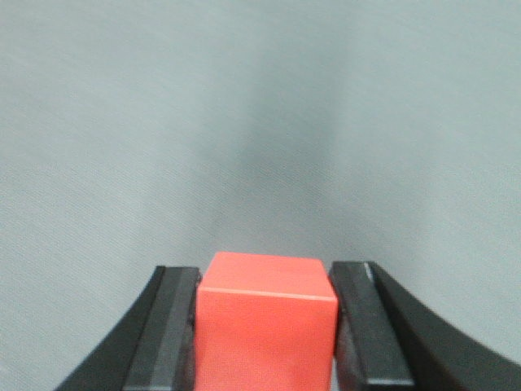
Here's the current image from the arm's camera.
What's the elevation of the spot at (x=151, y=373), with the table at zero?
It's 0.172 m up.
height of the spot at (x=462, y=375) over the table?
It's 0.186 m up.
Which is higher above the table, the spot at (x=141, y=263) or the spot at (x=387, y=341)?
It's the spot at (x=387, y=341).
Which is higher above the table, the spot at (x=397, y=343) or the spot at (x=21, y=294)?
The spot at (x=397, y=343) is higher.
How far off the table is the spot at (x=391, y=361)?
It's 0.170 m up.
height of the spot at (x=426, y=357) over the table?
It's 0.178 m up.
